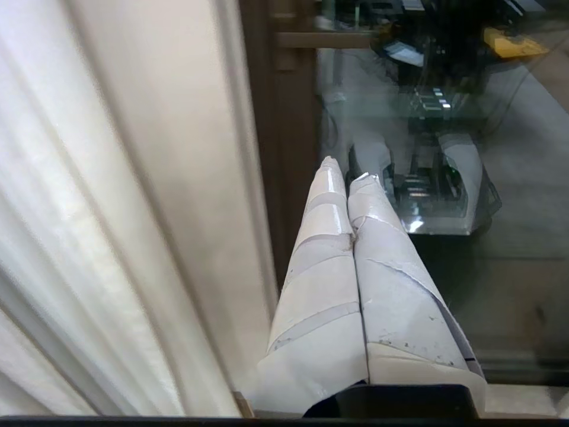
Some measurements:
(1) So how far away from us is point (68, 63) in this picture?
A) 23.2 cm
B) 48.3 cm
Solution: B)
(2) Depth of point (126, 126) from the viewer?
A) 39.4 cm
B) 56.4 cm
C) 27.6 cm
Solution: B)
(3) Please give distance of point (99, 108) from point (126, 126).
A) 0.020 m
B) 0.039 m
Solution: B)
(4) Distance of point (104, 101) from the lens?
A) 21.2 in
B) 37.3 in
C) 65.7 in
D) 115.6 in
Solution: A)
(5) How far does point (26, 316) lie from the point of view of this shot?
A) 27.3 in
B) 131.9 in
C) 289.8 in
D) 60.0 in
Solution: A)
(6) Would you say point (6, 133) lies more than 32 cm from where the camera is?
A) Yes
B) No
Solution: A)
